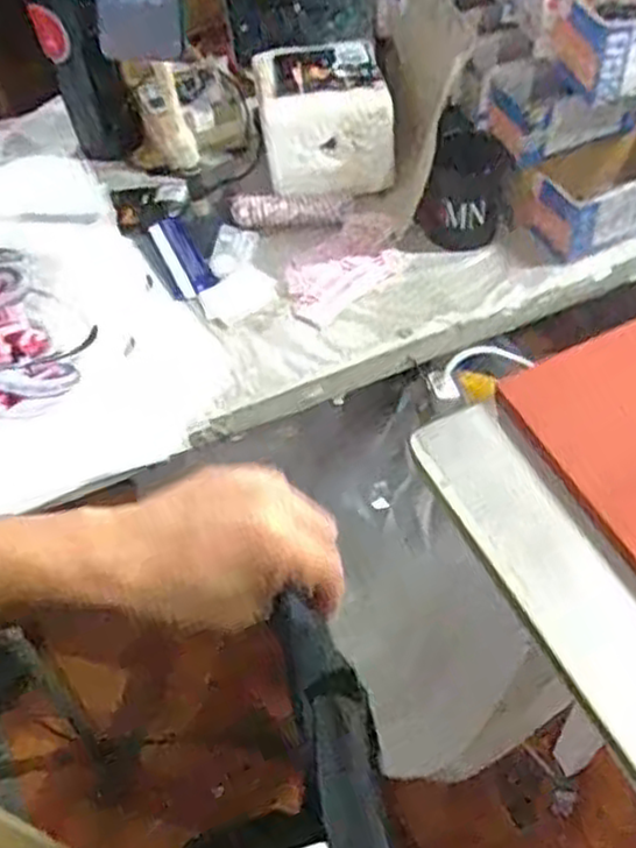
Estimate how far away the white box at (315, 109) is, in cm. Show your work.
Endpoints: (326, 44), (324, 197)
Actual size ≈ 17.3 cm
Apparent size = √((326 − 324)² + (197 − 44)²) = 153 px
Focal length ≈ 850 px
Depth = focal length × actual size ÷ apparent size = 850 × 17.3 ÷ 153 = 96.1 cm
